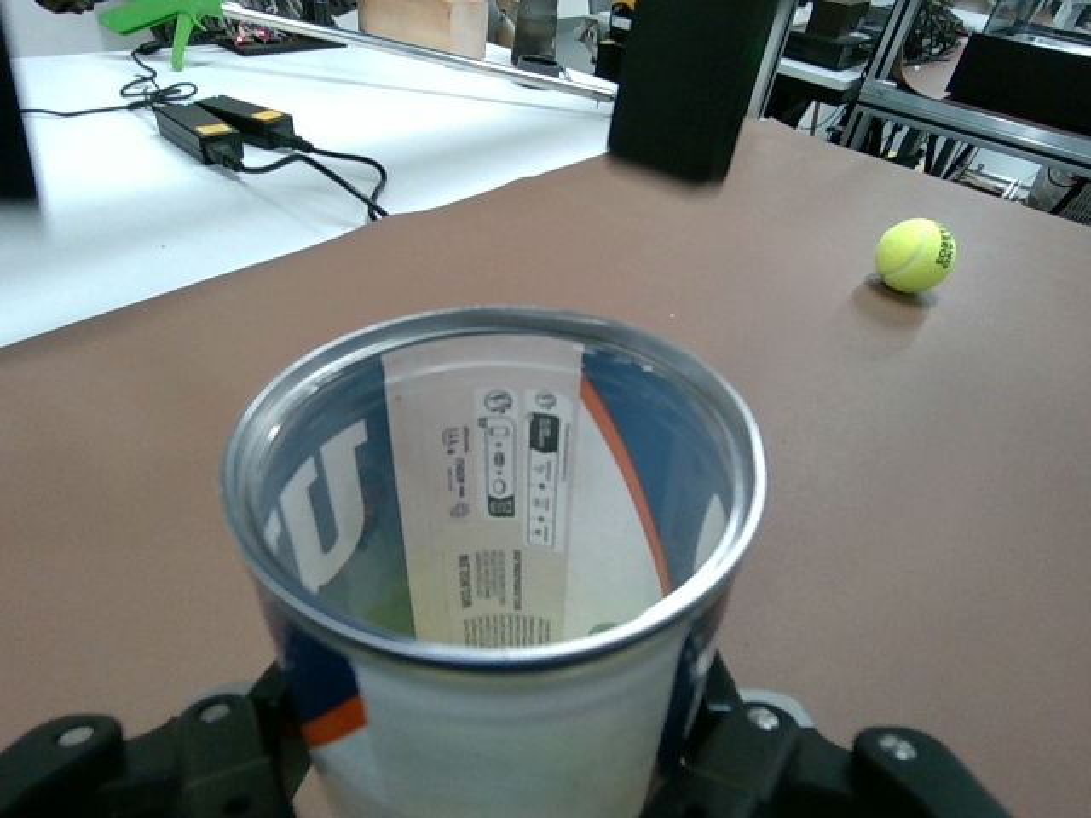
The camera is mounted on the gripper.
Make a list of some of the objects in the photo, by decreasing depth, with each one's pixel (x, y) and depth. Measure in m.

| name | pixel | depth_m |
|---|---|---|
| black power adapter | [259, 126] | 0.728 |
| black power adapter | [200, 133] | 0.680 |
| yellow tennis ball | [912, 256] | 0.598 |

